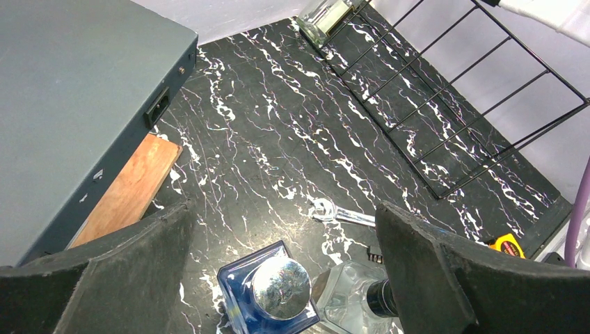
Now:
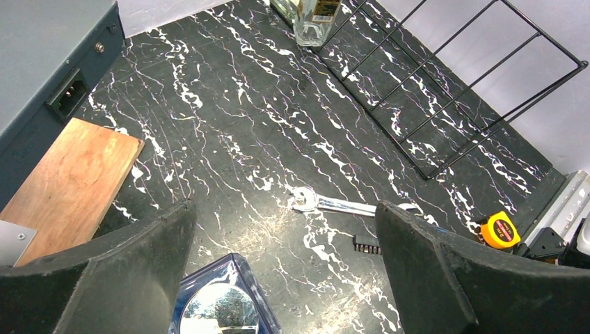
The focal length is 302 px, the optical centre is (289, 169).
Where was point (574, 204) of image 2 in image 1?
[581, 232]
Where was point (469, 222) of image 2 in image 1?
[478, 242]
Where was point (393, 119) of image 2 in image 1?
[409, 141]
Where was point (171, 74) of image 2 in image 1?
[208, 89]
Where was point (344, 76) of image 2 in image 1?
[364, 98]
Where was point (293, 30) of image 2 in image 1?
[319, 54]
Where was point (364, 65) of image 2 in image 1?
[383, 90]
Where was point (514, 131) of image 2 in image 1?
[524, 159]
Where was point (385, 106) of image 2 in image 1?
[402, 128]
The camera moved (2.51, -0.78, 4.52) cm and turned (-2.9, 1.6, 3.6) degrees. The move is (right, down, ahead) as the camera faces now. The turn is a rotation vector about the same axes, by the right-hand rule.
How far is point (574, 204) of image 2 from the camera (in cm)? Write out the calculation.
Same point in image 1: (581, 232)
Lens distortion: small
Corrected for the turn = (581, 232) rotated by (2.9, -1.6, -3.6) degrees = (566, 197)
Disparity in x = 566 - 574 = -8 px, too small to triangulate
Depth by eye ≈ 60.0 cm
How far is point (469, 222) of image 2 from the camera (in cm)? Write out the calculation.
Same point in image 1: (478, 242)
Lens distortion: small
Corrected for the turn = (478, 242) rotated by (2.9, -1.6, -3.6) degrees = (468, 214)
Disparity in y = 214 - 222 = -8 px, too small to triangulate
Depth by eye ≈ 53.6 cm
